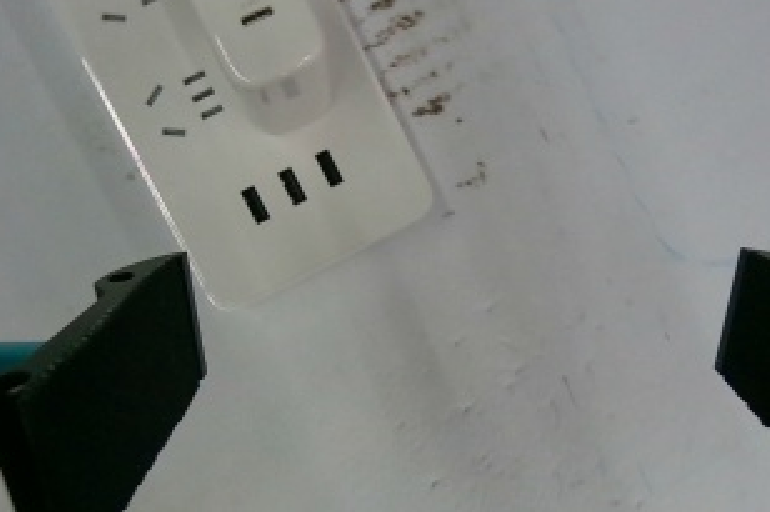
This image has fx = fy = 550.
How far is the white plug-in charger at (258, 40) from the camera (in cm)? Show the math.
Real size ≈ 3.5 cm
Endpoints: (222, 59), (314, 13)
Apparent size = √((314 − 222)² + (59 − 13)²) = 103 px
Depth = focal length × real size ÷ apparent size = 550 × 3.5 ÷ 103 = 18.7 cm
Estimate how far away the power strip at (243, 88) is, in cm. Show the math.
Real size ≈ 8.5 cm
Endpoints: (128, 146), (354, 33)
Apparent size = √((354 − 128)² + (146 − 33)²) = 253 px
Depth = focal length × real size ÷ apparent size = 550 × 8.5 ÷ 253 = 18.5 cm
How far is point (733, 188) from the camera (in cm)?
23.2
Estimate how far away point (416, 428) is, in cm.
22.0
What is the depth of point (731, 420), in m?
0.234
